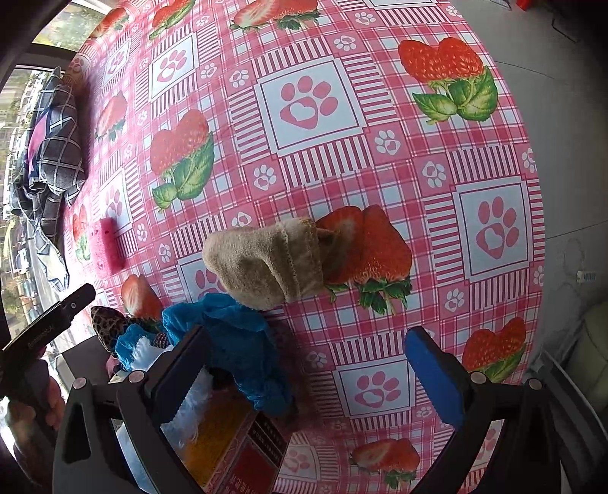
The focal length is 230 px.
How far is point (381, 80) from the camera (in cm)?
13.1
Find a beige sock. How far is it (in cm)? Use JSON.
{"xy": [266, 262], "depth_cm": 11.8}
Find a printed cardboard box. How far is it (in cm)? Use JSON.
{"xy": [247, 448], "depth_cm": 14.6}
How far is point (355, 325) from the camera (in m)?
0.176
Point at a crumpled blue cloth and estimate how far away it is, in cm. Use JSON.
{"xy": [236, 334], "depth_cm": 16.0}
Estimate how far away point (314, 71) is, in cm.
13.9
